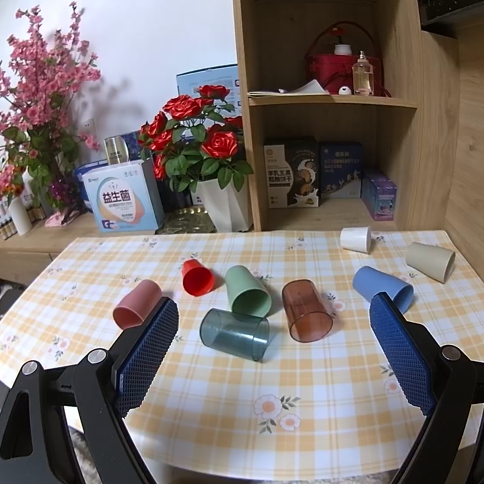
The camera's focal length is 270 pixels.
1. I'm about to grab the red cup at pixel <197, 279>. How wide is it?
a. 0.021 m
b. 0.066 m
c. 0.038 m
b
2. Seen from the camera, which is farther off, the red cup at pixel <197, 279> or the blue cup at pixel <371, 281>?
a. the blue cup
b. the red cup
b
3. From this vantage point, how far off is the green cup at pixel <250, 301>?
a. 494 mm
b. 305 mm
a
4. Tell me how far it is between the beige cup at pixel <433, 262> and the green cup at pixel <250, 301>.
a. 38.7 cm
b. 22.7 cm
a
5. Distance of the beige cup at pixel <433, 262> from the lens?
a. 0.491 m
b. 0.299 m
a
